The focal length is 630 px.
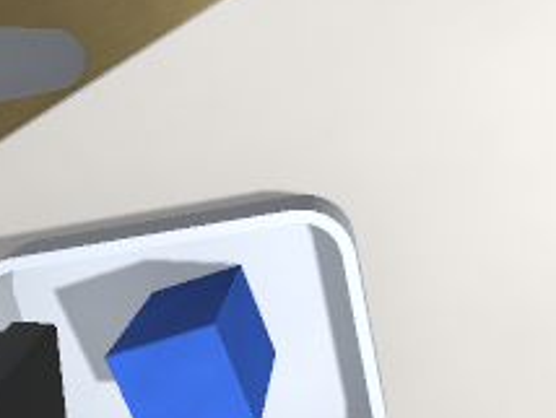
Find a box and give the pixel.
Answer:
(196, 364)

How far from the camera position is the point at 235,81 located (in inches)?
13.73

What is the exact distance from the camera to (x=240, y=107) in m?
0.35

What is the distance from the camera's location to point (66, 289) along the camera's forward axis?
0.39 metres

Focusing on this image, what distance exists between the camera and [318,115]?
349 mm

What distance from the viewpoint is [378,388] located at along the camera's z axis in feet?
1.17

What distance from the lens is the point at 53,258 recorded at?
0.35m

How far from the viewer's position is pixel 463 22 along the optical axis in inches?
12.89

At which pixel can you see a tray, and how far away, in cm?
[294,318], 38.0 cm

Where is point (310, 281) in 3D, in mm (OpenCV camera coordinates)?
(19, 43, 373)

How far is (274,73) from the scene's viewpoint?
1.133ft
